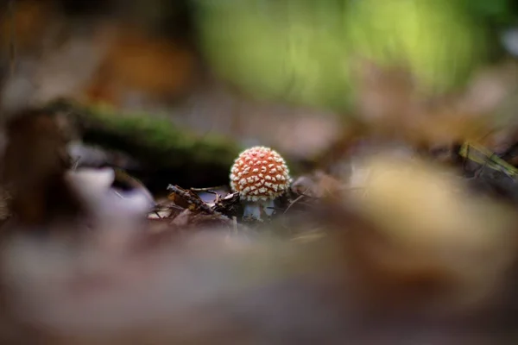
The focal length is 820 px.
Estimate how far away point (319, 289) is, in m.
0.28
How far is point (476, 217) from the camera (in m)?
0.29
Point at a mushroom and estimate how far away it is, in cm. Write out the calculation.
Position in the image: (259, 179)
Edges: (256, 218), (262, 147)
Apparent size = √((262 - 256)² + (218 - 147)²) = 71 px
Physical size ≈ 4.2 cm
Depth = focal length · physical size / apparent size = 820 · 4.2 / 71 = 48.5 cm
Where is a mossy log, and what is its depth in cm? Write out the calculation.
Position in the image: (156, 147)
Edges: (47, 105), (227, 171)
Apparent size = √((227 - 47)² + (171 - 105)²) = 192 px
Physical size ≈ 13.3 cm
Depth = focal length · physical size / apparent size = 820 · 13.3 / 192 = 56.8 cm
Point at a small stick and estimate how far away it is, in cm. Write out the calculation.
Position in the image: (191, 199)
Edges: (168, 185), (214, 213)
Apparent size = √((214 - 168)² + (213 - 185)²) = 54 px
Physical size ≈ 2.9 cm
Depth = focal length · physical size / apparent size = 820 · 2.9 / 54 = 44.0 cm
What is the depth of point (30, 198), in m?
0.36
